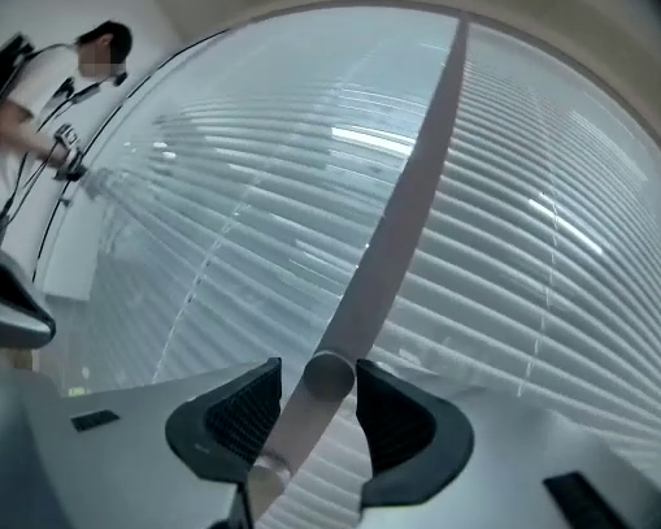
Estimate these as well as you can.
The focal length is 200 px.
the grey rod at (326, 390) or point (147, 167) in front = the grey rod at (326, 390)
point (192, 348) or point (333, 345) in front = point (333, 345)
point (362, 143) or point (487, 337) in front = point (487, 337)
